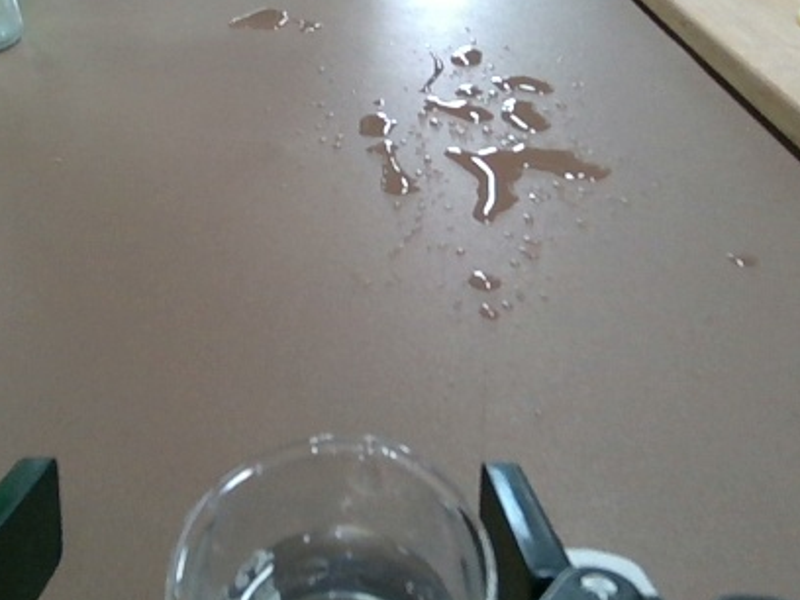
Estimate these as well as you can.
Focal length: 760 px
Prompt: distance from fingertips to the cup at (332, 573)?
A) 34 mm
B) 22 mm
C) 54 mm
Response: B)

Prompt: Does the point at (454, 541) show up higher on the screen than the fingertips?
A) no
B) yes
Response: A)

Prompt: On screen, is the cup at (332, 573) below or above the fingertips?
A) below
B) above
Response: A)

